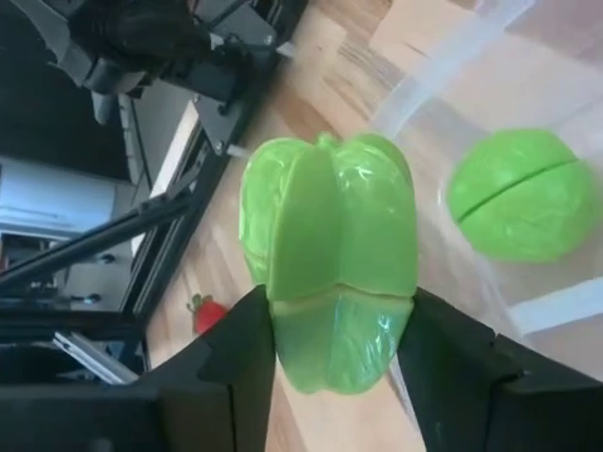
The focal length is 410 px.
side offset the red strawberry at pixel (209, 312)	9.0 centimetres left
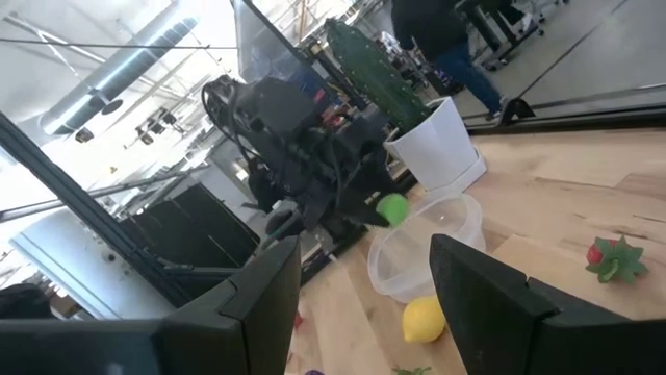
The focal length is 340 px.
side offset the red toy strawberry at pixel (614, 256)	20.7 centimetres right
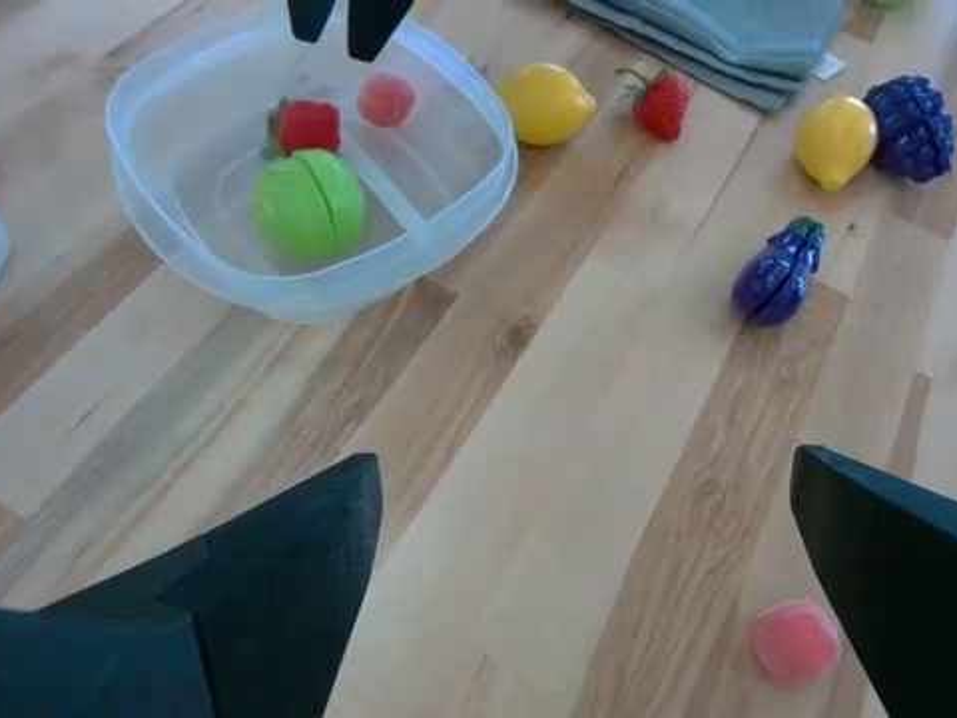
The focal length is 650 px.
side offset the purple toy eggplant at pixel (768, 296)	10.8 centimetres right
